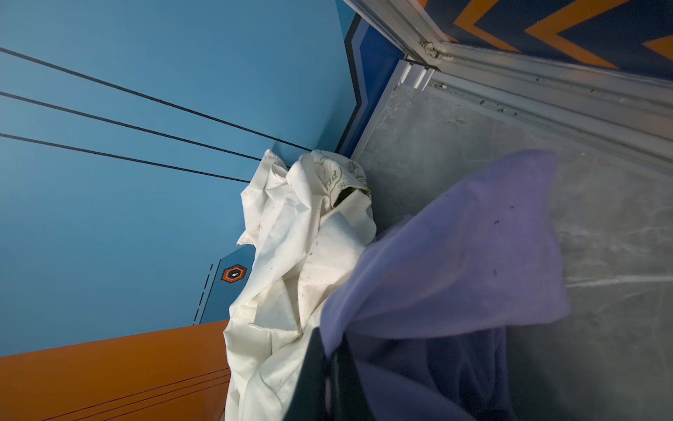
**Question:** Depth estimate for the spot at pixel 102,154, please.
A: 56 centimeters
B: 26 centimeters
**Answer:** B

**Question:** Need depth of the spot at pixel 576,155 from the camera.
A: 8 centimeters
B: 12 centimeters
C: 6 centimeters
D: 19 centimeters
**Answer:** D

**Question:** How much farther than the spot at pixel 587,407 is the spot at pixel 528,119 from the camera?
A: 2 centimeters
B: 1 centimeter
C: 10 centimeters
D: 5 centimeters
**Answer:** D

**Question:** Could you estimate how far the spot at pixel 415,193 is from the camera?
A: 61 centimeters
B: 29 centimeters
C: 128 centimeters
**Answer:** B

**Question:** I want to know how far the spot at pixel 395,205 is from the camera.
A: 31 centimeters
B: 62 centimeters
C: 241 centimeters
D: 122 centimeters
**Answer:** A

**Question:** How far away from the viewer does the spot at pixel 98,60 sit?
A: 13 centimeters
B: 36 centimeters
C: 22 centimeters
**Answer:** C

